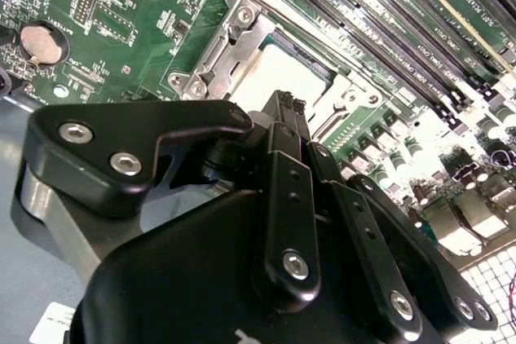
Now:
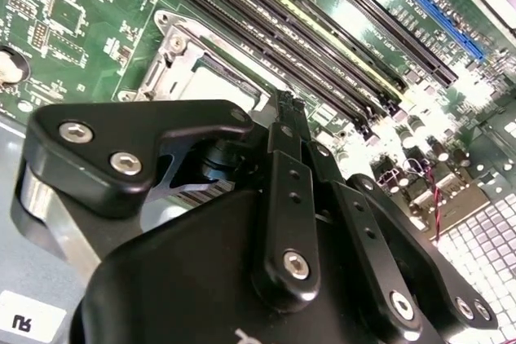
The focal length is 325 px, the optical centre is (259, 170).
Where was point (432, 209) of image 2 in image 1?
[511, 207]
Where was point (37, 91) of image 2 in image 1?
[76, 74]
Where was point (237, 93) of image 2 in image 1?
[308, 75]
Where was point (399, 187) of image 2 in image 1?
[475, 183]
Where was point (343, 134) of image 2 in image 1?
[418, 123]
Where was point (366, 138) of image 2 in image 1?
[452, 128]
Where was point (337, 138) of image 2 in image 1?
[411, 129]
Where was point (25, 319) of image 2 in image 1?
hidden
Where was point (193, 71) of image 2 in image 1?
[260, 49]
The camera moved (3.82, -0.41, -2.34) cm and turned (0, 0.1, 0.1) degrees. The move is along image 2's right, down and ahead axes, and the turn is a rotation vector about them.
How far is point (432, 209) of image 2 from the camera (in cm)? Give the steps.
Match in image 1: (511, 207)
Lens distortion: too large to triangulate
Depth by eye ≈ 22.7 cm
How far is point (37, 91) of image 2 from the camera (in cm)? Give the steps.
Match in image 1: (76, 74)
Lens distortion: small
Corrected for the turn = (76, 74) rotated by (0, -0.1, -0.1) degrees = (75, 74)
Parallax in x = 75 - 37 = 38 px
Pixels from centre = 75 - 259 = -184 px
Depth = (focal length × move right - pixels from centre × move ahead) / parallax = (325 × 3.82 - (-184) × (-2.34)) / 38 = (1241.5 - 430.56) / 38 = 810.94 / 38 = 21.3 cm
